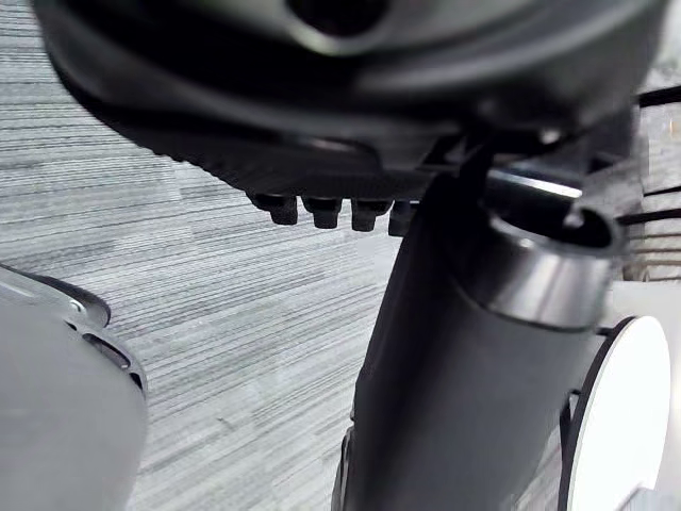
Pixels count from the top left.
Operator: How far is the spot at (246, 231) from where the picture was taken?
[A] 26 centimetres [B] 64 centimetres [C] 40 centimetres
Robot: [B] 64 centimetres
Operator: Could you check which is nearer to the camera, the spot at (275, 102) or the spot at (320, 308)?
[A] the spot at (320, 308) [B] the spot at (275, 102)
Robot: [B] the spot at (275, 102)
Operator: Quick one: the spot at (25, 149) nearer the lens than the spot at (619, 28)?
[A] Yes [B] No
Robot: [B] No
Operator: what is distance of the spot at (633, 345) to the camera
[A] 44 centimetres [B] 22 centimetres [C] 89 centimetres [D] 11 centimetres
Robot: [C] 89 centimetres
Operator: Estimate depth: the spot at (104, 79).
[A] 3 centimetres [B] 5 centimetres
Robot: [B] 5 centimetres
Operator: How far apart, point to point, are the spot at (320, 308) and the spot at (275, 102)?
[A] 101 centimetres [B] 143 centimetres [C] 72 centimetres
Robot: [C] 72 centimetres
